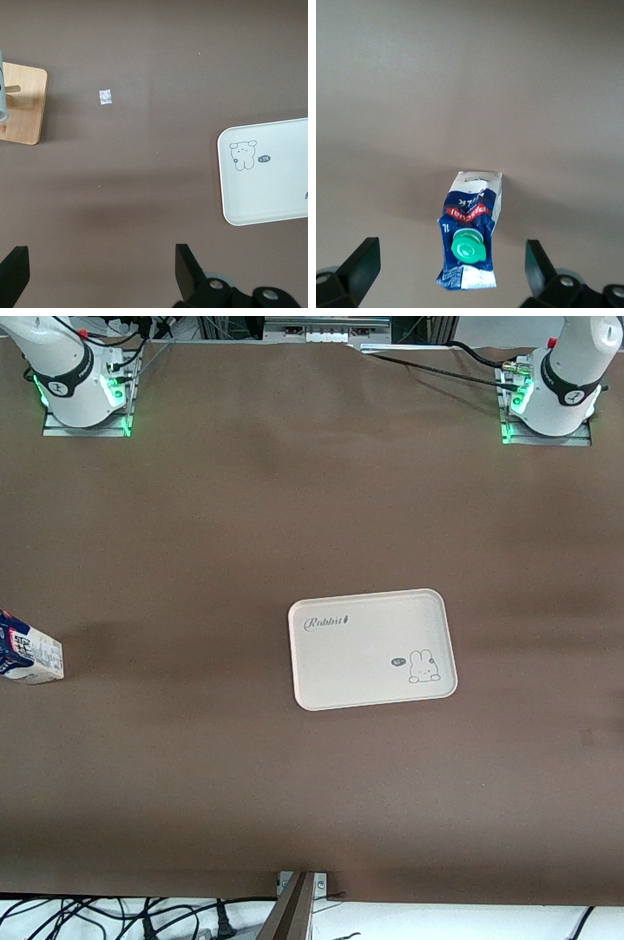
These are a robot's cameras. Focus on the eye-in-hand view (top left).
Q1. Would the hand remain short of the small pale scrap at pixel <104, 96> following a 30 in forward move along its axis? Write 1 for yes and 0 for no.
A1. 0

